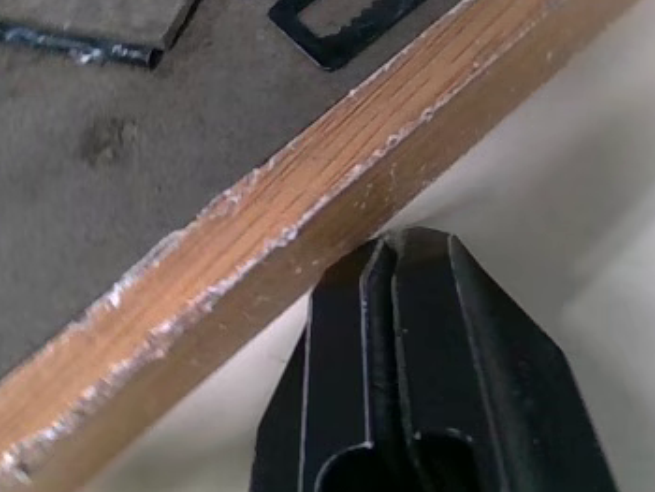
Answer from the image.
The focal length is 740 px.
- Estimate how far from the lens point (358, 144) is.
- 0.088 metres
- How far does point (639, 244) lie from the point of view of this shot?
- 0.103 metres
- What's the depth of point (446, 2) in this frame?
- 0.093 metres
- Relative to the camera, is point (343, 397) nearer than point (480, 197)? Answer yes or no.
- yes
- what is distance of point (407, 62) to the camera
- 0.090 metres
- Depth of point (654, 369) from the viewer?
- 0.096 metres
